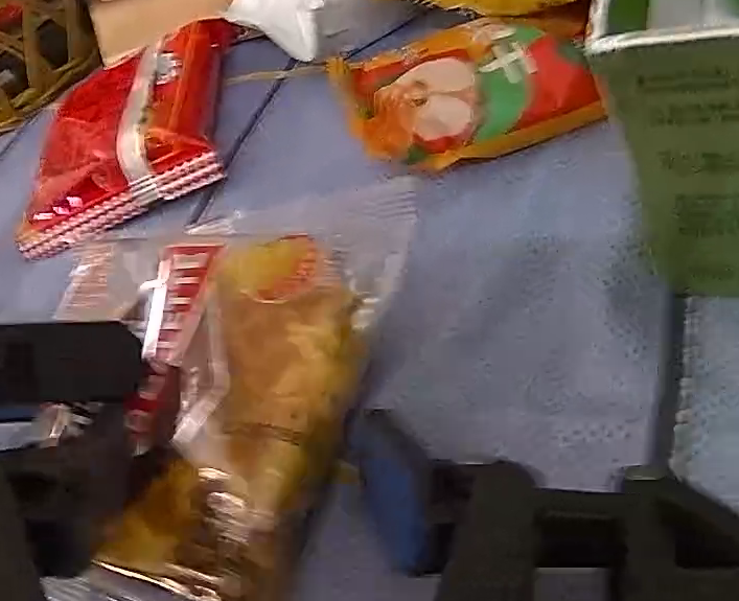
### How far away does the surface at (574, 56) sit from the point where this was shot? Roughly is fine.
208 mm

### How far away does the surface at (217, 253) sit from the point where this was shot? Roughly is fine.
165 mm

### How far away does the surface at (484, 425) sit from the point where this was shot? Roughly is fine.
161 mm

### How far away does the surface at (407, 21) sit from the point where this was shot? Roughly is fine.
286 mm

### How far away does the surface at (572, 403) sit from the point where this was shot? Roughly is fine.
156 mm

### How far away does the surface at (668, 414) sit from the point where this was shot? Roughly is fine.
145 mm

